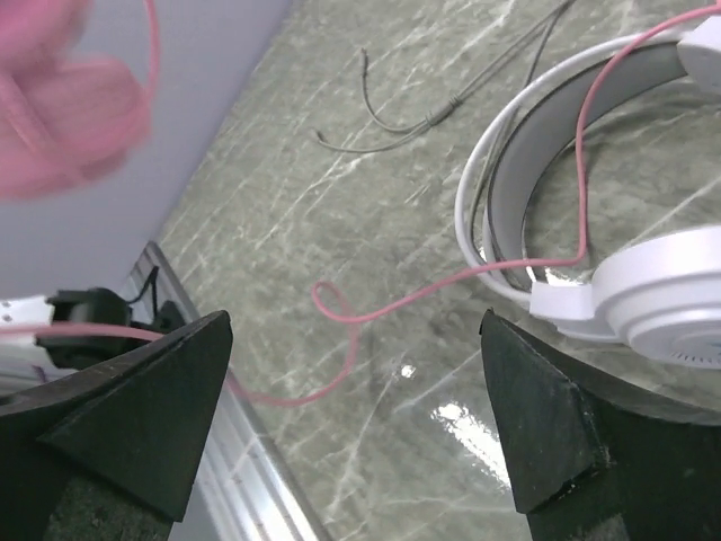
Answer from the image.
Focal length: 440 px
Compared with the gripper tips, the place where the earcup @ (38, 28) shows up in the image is higher.
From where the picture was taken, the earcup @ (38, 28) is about 0.157 metres away.
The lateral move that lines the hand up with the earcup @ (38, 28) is 0.114 metres to the left.
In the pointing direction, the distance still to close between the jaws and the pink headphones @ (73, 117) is 0.075 metres.
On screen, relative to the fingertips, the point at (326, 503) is lower.
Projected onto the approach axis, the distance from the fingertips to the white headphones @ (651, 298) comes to 0.020 metres.
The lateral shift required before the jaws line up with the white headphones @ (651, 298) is 0.115 metres to the right.
